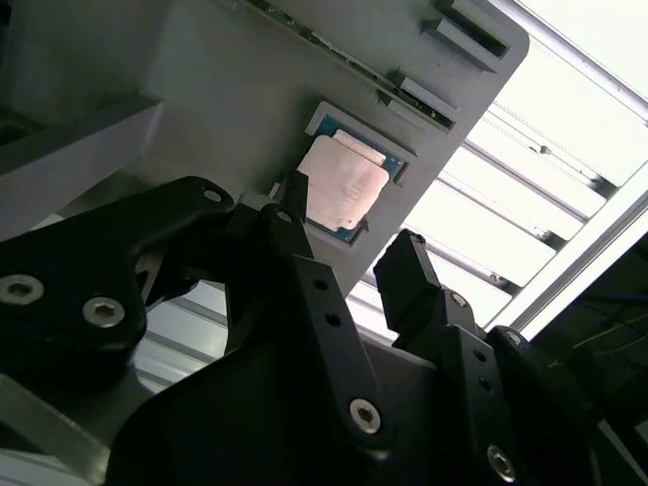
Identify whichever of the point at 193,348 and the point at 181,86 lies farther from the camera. The point at 193,348
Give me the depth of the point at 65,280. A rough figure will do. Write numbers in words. Sixty-five millimetres
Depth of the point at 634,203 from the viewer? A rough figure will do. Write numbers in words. Two hundred thirty millimetres
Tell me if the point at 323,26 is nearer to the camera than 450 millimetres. Yep
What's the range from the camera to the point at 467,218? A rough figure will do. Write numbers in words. Two hundred thirty-seven millimetres
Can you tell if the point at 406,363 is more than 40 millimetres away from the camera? Yep
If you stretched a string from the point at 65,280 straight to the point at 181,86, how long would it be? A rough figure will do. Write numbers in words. One hundred fifty-nine millimetres
